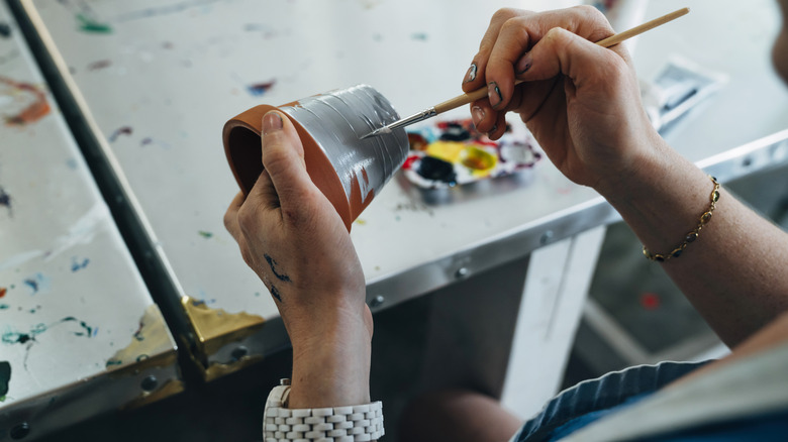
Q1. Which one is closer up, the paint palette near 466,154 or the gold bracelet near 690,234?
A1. gold bracelet

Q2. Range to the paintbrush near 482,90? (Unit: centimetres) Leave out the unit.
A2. 39.7

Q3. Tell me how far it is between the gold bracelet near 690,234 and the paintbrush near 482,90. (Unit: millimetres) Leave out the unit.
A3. 138

